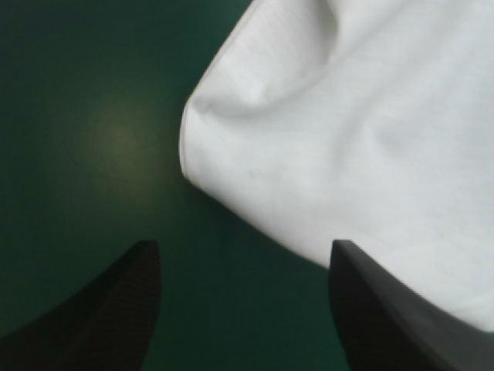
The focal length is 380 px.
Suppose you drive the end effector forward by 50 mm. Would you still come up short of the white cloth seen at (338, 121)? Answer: Yes
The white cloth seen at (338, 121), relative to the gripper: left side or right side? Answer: right
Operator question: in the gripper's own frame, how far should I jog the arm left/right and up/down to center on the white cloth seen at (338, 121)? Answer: Right: 42 mm / up: 30 mm
